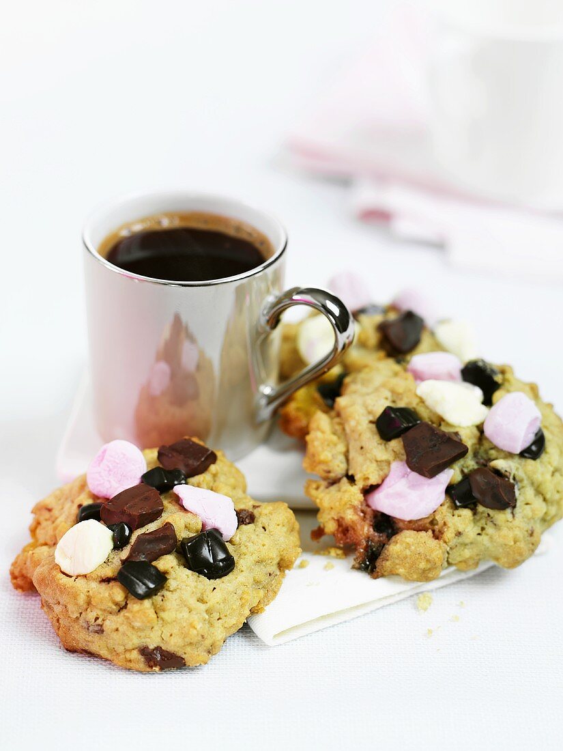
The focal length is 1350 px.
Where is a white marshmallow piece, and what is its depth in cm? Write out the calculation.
Position in the image: (454, 402)
Endpoints: (417, 386), (486, 415)
Apparent size = √((486 − 417)² + (415 − 386)²) = 75 px
True size ≈ 2.2 cm
Distance from the camera = focal length × true size ÷ apparent size = 1350 × 2.2 ÷ 75 = 39.6 cm
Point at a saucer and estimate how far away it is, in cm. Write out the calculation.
Position in the image: (256, 467)
Endpoints: (65, 433), (310, 476)
Apparent size = √((310 − 65)² + (476 − 433)²) = 249 px
True size ≈ 7.8 cm
Distance from the camera = focal length × true size ÷ apparent size = 1350 × 7.8 ÷ 249 = 42.3 cm
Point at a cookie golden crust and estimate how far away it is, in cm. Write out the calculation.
Position in the image: (184, 591)
Endpoints: (17, 588), (299, 553)
Apparent size = √((299 − 17)² + (588 − 553)²) = 284 px
True size ≈ 7.5 cm
Distance from the camera = focal length × true size ÷ apparent size = 1350 × 7.5 ÷ 284 = 35.7 cm
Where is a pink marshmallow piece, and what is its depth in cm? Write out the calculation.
Position in the image: (409, 493)
Endpoints: (366, 500), (447, 486)
Apparent size = √((447 − 366)² + (500 − 486)²) = 82 px
True size ≈ 2.3 cm
Distance from the camera = focal length × true size ÷ apparent size = 1350 × 2.3 ÷ 82 = 37.9 cm
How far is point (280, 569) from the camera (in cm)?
37.5
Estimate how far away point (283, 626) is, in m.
0.37
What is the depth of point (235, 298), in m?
0.39
